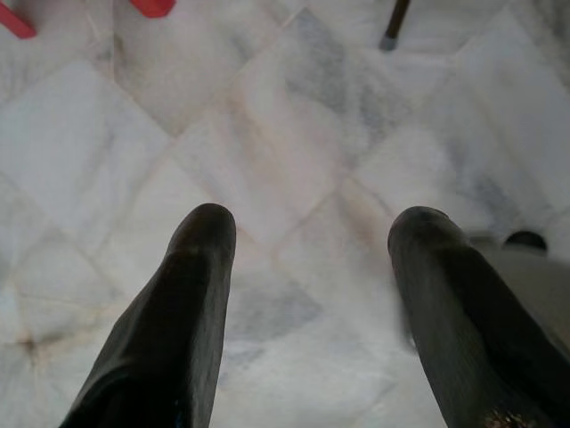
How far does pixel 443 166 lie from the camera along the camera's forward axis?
609 millimetres

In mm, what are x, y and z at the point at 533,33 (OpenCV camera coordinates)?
(400, -298, 586)

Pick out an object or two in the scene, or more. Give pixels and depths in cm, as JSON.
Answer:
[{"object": "marble floor", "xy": [266, 134], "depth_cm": 65.1}]

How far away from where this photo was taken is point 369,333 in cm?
63.1

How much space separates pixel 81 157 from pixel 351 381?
2.227 feet

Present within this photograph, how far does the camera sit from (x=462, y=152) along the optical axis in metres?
0.605

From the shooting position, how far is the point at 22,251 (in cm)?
74.7

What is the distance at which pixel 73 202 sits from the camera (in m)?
0.722

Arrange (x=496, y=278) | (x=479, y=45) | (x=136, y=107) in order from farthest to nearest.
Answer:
1. (x=136, y=107)
2. (x=479, y=45)
3. (x=496, y=278)

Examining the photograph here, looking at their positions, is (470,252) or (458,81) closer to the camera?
(470,252)

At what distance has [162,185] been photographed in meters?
0.685

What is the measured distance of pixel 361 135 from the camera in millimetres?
626

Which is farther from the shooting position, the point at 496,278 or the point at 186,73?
the point at 186,73

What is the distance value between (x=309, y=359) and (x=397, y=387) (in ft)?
0.527

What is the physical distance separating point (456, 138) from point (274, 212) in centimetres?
33.7

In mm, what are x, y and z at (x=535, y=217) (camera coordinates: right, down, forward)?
(408, 4, 593)

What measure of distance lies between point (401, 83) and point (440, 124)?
97mm

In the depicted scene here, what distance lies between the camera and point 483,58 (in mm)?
597
